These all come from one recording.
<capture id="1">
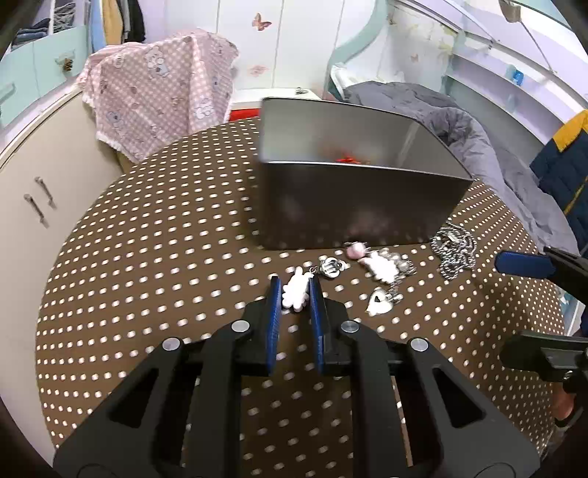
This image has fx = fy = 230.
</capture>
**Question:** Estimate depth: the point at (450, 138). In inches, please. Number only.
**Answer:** 32.8

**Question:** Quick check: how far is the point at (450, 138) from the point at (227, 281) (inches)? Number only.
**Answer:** 45.2

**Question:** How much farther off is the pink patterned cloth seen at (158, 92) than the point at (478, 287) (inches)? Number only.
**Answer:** 18.3

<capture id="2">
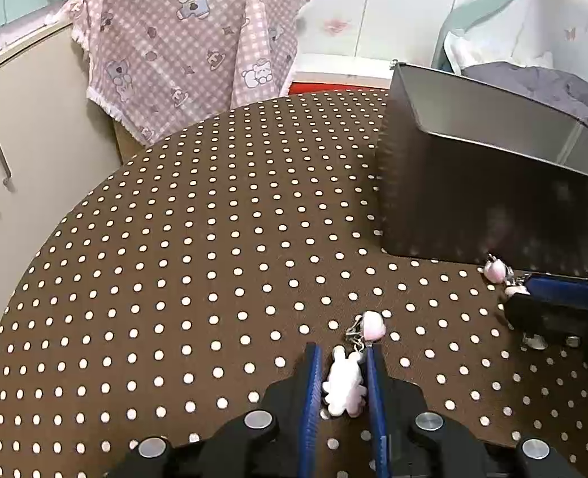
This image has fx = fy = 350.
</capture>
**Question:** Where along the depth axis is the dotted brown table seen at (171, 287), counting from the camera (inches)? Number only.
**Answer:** 5.8

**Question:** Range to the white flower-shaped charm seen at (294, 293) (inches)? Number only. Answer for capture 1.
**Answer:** 4.9

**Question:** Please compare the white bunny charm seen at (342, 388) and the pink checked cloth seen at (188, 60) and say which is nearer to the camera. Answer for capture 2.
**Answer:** white bunny charm

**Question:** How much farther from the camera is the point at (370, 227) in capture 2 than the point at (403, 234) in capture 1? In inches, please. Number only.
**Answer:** 1.1

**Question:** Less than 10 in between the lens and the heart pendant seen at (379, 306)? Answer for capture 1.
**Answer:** yes

